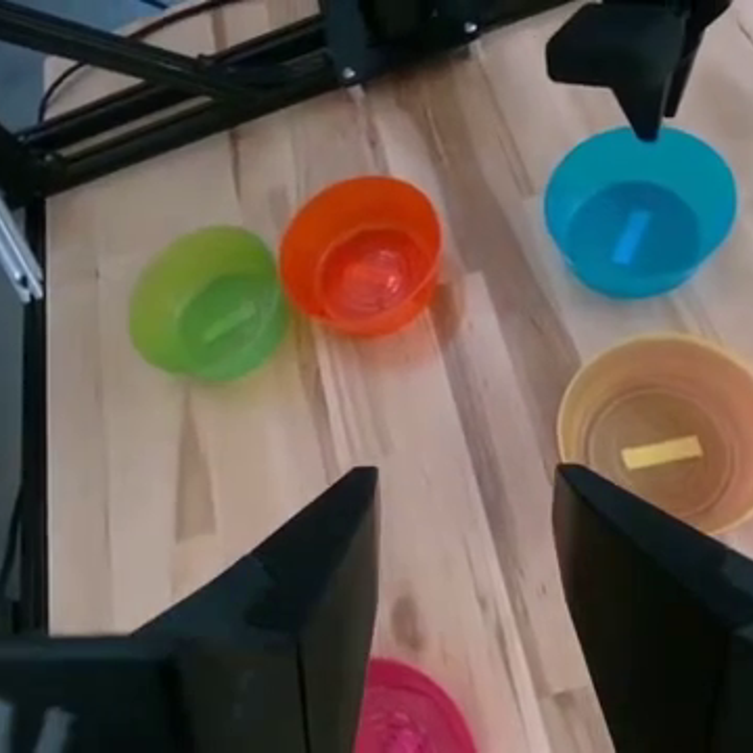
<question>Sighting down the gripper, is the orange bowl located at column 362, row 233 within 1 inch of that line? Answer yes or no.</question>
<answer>no</answer>
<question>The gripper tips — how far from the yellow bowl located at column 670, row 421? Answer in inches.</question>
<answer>13.5</answer>
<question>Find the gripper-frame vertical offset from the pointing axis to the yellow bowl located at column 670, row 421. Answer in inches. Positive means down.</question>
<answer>4.6</answer>
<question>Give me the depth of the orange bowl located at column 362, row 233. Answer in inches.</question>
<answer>20.6</answer>
